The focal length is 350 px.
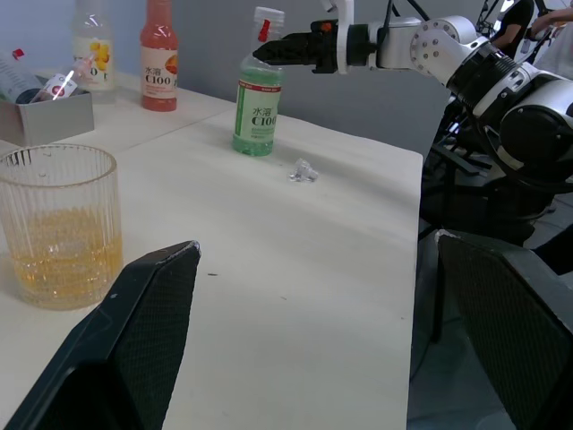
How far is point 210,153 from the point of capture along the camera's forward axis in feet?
1.636

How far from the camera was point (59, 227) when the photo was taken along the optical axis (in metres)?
0.205

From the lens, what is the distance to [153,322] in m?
0.069

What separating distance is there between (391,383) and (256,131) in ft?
1.227

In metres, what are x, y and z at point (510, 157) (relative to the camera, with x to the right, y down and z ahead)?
(0.227, -0.057, 0.350)

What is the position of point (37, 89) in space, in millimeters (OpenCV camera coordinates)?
(-323, -162, 452)

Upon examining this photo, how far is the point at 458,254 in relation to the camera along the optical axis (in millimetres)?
89

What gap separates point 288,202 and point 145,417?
360mm

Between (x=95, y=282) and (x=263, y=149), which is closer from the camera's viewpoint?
(x=95, y=282)

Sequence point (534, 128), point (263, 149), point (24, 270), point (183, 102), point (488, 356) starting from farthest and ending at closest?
point (183, 102) → point (263, 149) → point (534, 128) → point (24, 270) → point (488, 356)

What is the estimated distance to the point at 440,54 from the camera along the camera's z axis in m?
0.375

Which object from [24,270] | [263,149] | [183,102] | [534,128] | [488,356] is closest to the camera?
[488,356]

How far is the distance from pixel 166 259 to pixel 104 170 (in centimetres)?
19.6

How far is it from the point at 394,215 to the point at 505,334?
0.375 meters

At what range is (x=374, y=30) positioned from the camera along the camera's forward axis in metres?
0.409

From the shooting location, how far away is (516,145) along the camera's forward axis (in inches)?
13.19

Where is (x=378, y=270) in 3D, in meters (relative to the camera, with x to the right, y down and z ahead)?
(0.088, 0.054, 0.334)

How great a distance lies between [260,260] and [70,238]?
15.3 cm

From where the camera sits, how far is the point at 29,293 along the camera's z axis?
0.225 metres

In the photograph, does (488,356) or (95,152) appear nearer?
(488,356)

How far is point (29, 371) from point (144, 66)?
513mm

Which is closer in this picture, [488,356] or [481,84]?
[488,356]

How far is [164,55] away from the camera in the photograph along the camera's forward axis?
57.8cm
